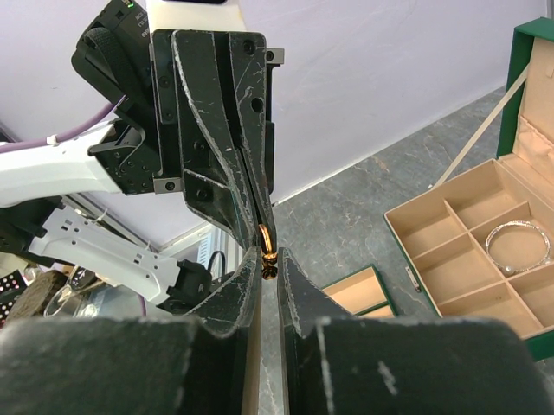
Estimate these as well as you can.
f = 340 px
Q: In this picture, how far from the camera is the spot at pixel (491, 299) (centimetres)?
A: The camera is separated from the spot at pixel (491, 299) by 39.7 cm.
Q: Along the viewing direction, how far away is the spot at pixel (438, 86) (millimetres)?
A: The spot at pixel (438, 86) sits 681 mm from the camera.
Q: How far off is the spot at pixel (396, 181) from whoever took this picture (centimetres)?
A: Measured from the camera, the spot at pixel (396, 181) is 61.6 cm away.
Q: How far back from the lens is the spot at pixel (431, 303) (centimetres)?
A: The spot at pixel (431, 303) has a depth from the camera of 39.6 cm.
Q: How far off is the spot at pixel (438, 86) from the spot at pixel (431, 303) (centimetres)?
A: The spot at pixel (438, 86) lies at a distance from the spot at pixel (431, 303) of about 48.2 cm.
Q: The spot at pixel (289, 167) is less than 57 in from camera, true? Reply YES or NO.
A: YES.
